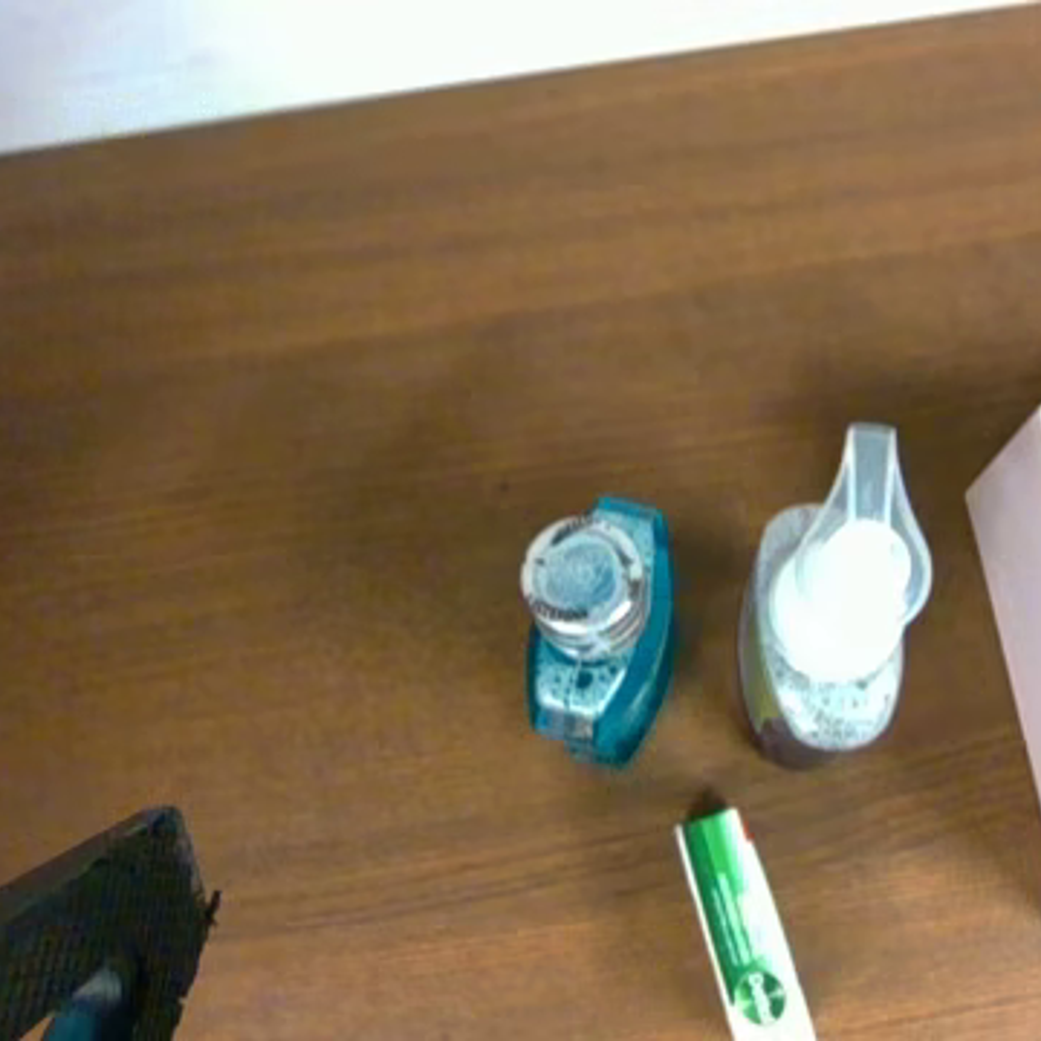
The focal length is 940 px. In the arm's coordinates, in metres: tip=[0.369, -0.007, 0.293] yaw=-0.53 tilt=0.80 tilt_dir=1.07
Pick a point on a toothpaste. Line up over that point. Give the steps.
Toothpaste: pixel (756, 978)
Spot straight below the gripper: (682, 859)
Gap right in the image ≈ 0.024 m
Gap up in the image ≈ -0.038 m
Image right, in the arm's axes = (cos(yaw), sin(yaw)) = (cos(-0.53), sin(-0.53)) = (0.863, -0.506)
Image up, in the arm's axes = (-sin(yaw), cos(yaw)) = (0.506, 0.863)
Move = gap right · image right + gap up · image up = 0.024 · (0.863, -0.506) + (-0.038) · (0.506, 0.863) = (0.001, -0.045) m
Goal = tip + move = (0.369, -0.007) + (0.001, -0.045) = (0.370, -0.052) m
Length of the move = √(0.001² + (-0.045)²) = 0.045 m
Already lined up (within 0.02 m)? 0.045 ≥ 0.02, so no
